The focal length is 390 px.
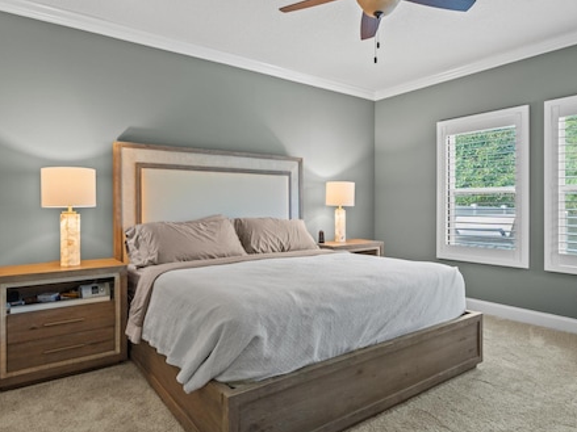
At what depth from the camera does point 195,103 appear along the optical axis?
3.91 m

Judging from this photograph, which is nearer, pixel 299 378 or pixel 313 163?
pixel 299 378

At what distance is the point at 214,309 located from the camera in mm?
1860

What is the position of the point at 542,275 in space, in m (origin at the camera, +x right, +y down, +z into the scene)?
(2.47, 0.58, 3.81)

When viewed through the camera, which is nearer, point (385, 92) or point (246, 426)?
point (246, 426)

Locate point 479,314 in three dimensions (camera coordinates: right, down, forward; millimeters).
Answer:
(1370, 708, 2816)

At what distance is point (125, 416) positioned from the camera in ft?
7.19

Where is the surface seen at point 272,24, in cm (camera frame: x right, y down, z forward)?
(-13, -164, 337)

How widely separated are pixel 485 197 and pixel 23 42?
453 cm

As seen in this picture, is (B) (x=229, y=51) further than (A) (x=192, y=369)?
Yes

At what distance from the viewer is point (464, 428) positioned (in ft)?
6.72

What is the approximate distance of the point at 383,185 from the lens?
537 centimetres

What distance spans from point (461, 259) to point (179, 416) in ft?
11.6

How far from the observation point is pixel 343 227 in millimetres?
4709

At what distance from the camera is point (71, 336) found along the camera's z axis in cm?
270

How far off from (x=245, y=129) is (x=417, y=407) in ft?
10.2

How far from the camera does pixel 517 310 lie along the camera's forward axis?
13.1 feet

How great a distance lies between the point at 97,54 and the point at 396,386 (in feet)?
11.3

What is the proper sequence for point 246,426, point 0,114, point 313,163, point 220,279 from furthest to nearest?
point 313,163, point 0,114, point 220,279, point 246,426

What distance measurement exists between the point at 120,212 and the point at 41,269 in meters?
0.82

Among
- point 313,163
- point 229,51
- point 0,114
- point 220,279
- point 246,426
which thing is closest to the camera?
point 246,426

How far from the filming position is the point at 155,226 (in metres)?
3.21

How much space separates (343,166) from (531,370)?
314 centimetres
